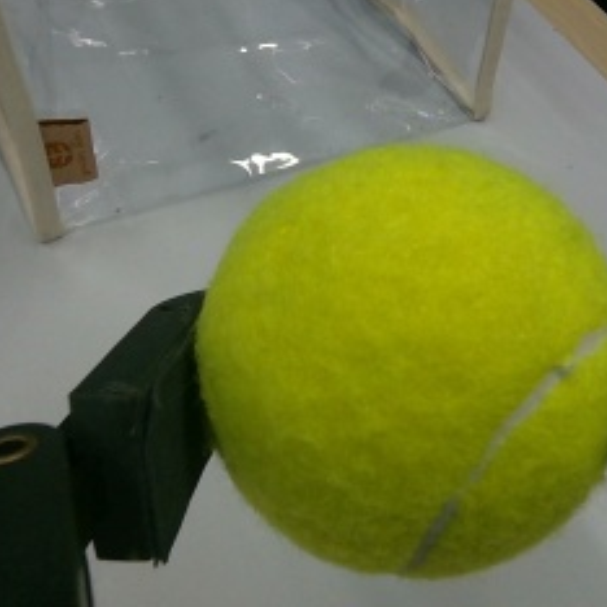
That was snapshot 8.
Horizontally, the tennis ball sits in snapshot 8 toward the right.
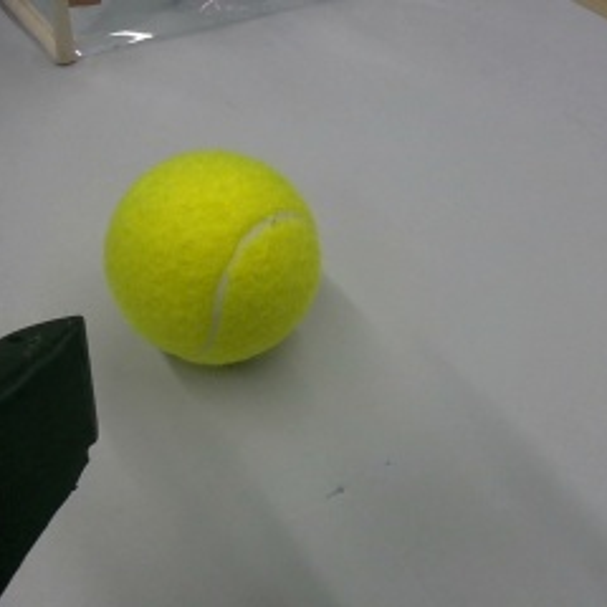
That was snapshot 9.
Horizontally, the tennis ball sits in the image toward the left.
